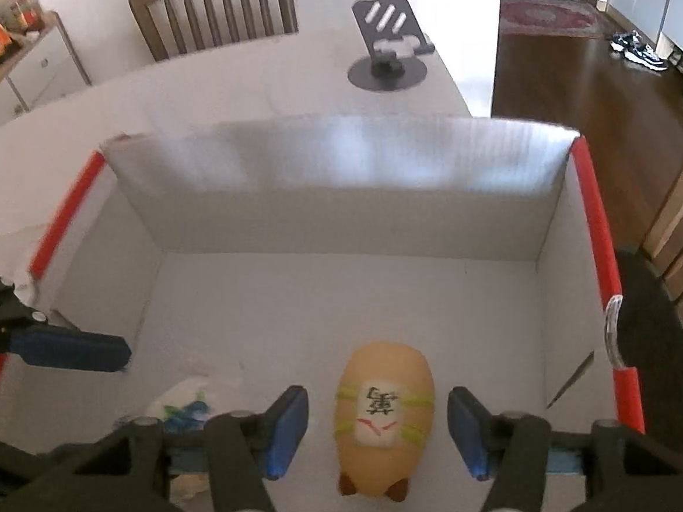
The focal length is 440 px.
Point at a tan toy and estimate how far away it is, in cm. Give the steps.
Pixel: (384, 413)
Edges: (334, 415), (431, 426)
Size in the image = sqrt((431 - 334)^2 + (426 - 415)^2) = 98 px
True size: about 4.5 cm
Depth = focal length * true size / size in the image = 440 * 4.5 / 98 = 20.2 cm
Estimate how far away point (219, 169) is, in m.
0.232
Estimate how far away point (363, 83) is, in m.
0.406
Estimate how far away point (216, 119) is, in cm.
39.8
